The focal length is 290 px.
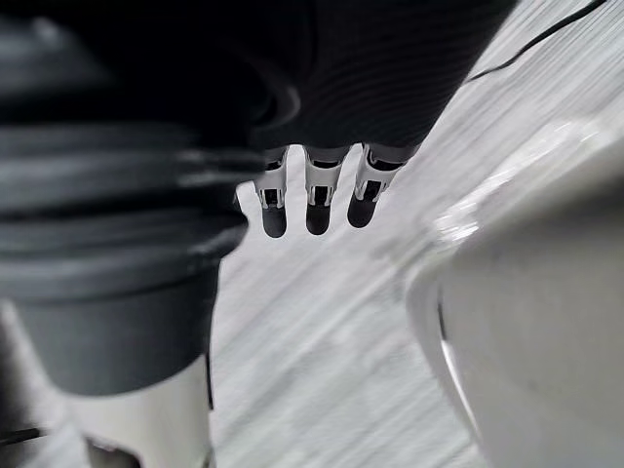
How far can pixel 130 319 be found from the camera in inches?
1.99

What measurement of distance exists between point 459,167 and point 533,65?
20.2cm

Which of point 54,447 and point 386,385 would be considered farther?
point 54,447

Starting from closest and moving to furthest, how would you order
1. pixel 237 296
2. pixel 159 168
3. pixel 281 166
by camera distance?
pixel 159 168, pixel 281 166, pixel 237 296

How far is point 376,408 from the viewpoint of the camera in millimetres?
519

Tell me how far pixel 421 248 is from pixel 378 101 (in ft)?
1.615

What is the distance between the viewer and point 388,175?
0.128 meters

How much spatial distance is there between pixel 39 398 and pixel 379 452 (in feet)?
3.130

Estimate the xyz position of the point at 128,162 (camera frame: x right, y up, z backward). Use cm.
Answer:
(-2.5, 1.2, -4.2)

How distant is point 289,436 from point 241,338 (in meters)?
0.208

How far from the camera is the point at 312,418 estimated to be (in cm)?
55.9

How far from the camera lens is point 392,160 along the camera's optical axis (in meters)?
0.104

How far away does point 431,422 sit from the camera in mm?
488

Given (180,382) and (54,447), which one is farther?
(54,447)

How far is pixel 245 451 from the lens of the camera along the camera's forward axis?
60.3 cm

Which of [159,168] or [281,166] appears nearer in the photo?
[159,168]

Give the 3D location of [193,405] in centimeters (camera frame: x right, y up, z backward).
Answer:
(-2.4, -3.4, -6.4)

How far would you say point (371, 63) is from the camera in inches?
1.93

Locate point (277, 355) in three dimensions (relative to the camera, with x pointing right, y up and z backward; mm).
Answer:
(-52, -218, -591)

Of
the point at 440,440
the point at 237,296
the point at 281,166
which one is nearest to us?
the point at 281,166

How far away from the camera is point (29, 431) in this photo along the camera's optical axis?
807mm

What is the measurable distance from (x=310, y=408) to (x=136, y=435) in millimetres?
576

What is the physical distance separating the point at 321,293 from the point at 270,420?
0.276 meters
